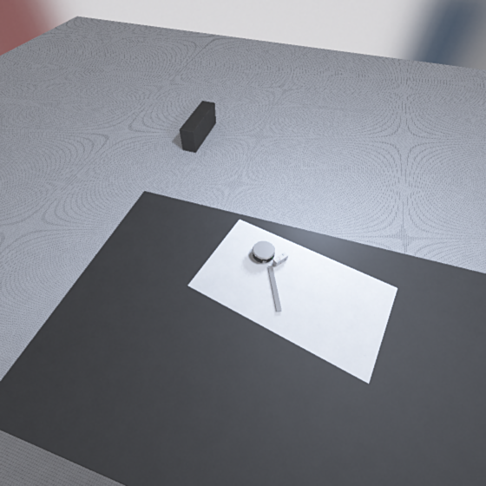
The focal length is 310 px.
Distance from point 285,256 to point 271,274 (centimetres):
8.7 centimeters
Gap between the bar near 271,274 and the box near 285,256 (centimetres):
1.0 centimeters
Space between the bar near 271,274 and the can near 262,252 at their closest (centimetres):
1.5 centimeters
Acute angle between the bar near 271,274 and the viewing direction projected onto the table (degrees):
7 degrees
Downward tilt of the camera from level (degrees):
52 degrees
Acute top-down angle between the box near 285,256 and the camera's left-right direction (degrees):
36 degrees
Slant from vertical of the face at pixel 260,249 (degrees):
90 degrees
